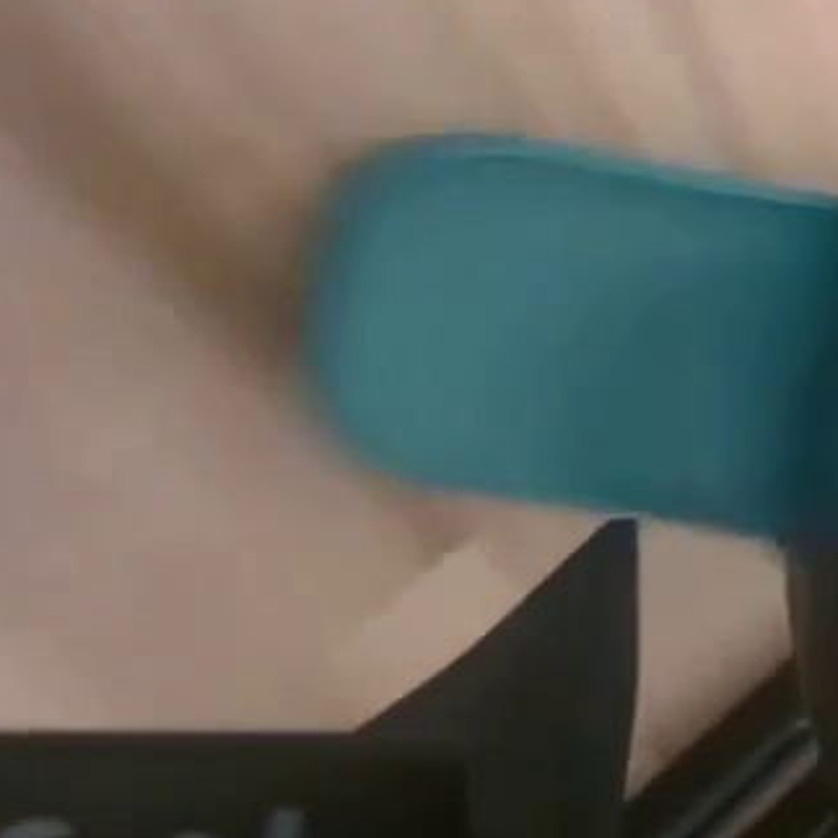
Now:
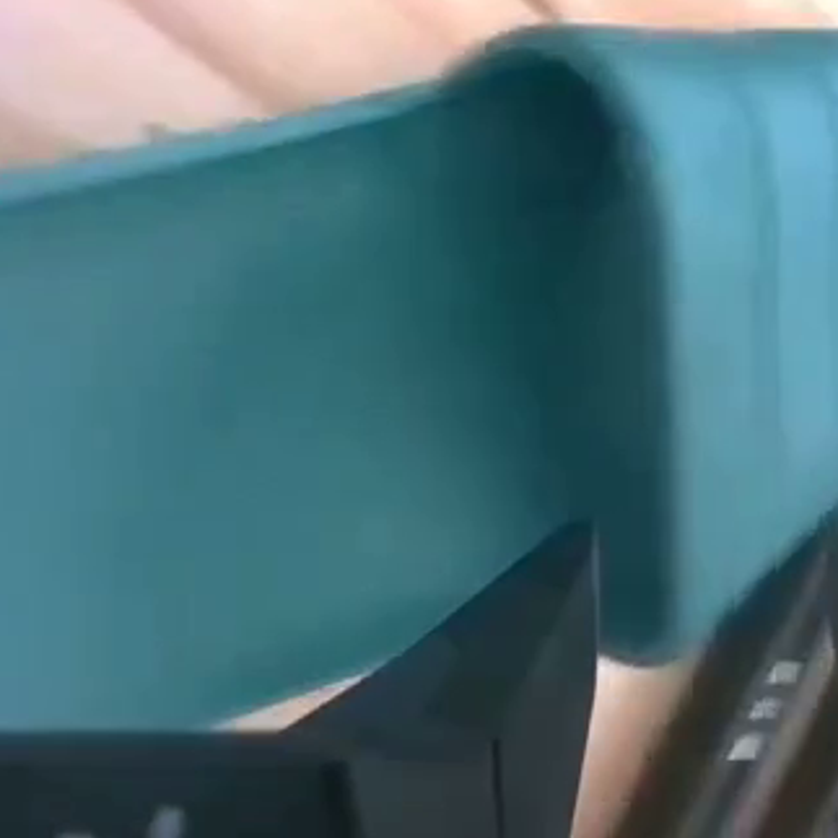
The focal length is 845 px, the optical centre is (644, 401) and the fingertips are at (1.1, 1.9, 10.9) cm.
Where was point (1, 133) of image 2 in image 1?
[617, 123]
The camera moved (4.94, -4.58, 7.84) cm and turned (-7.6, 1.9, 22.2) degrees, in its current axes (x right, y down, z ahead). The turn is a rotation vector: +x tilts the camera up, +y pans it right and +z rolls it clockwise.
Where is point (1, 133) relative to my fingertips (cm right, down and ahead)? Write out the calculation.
Match in image 1: (617, 123)
Lens distortion: small
Corrected for the turn = (617, 123) rotated by (7.6, -1.9, -22.2) degrees = (456, 33)
Disparity in x = 456 − 1 = 455 px
Pixels from centre = 456 − 644 = -188 px
Depth = (focal length × move right − pixels from centre × move ahead) / disparity = (845 × 4.94 − (-188) × 7.84) / 455 = (4174.3 − (-1473.92)) / 455 = 5648.22 / 455 = 12.4 cm
Right of the camera ≈ -9.6 cm
Down from the camera ≈ -4.0 cm
Offset = (right, down, depth) − fingertips = (-9.6, -4.0, 12.4) − (1.1, 1.9, 10.9) = (-10.7, -5.9, 1.5) cm
Would closing now pinch that exact spot? no
